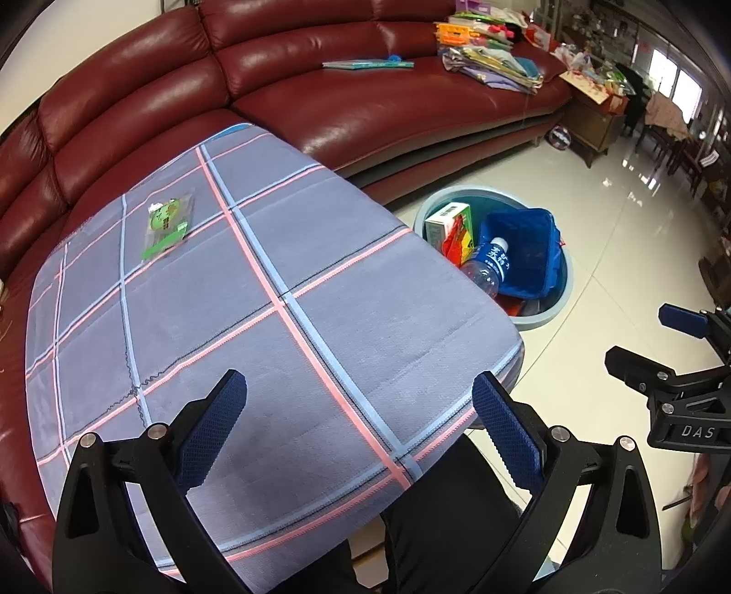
How far apart, point to point, are the green wrapper near (167, 223) and point (269, 206)?
13 centimetres
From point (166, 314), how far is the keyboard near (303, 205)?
I don't see a keyboard.
Is point (314, 101) or is point (350, 453) the farther one from the camera?
point (314, 101)
